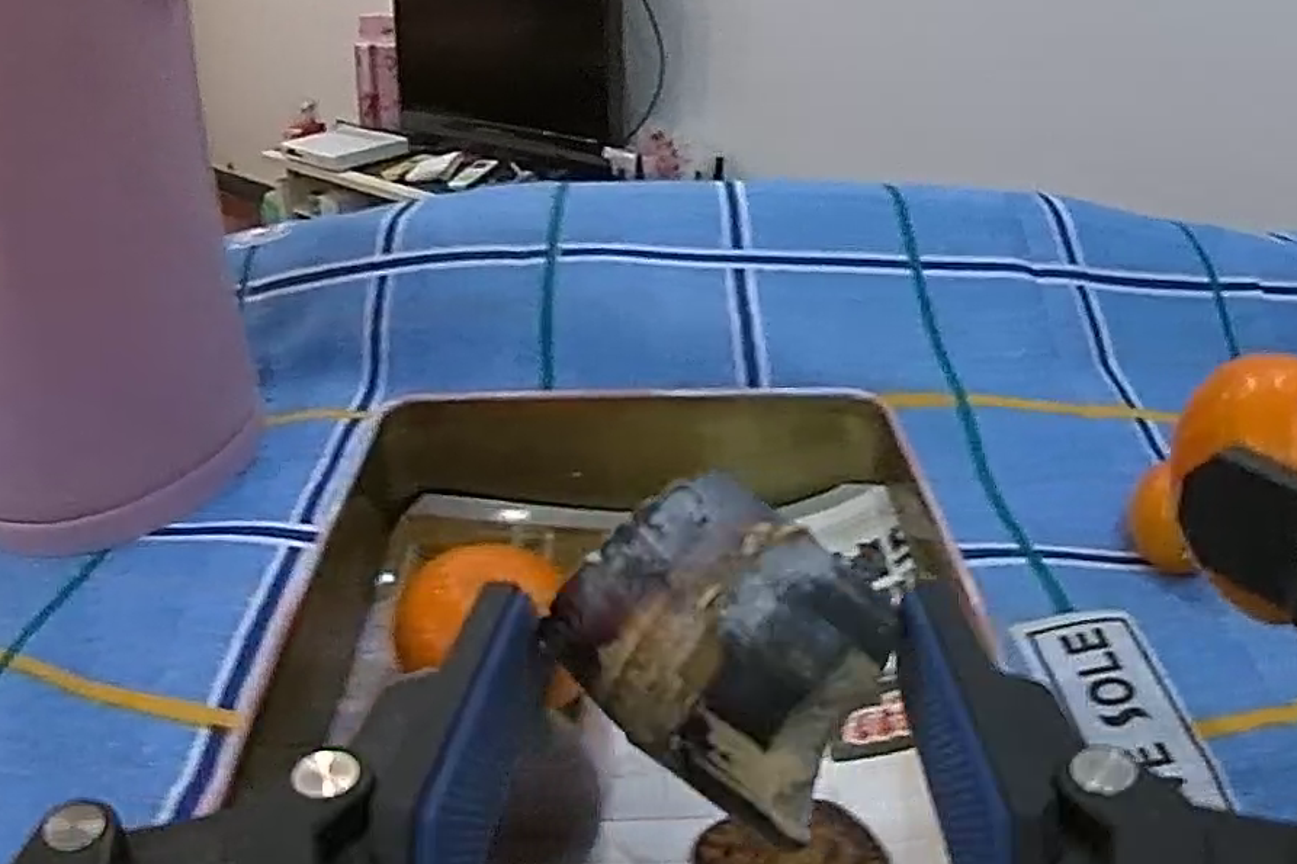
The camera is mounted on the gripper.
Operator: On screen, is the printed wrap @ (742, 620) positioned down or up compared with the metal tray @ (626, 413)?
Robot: down
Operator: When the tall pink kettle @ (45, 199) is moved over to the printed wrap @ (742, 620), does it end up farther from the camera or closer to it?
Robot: closer
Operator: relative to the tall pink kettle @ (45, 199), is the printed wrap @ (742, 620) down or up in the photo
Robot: down
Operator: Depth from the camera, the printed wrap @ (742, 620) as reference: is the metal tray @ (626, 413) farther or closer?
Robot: farther
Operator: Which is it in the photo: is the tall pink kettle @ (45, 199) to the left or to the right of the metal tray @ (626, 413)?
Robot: left
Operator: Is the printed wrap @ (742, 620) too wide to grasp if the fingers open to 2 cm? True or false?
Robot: true
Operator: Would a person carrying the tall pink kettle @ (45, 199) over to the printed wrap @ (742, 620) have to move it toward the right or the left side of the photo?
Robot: right
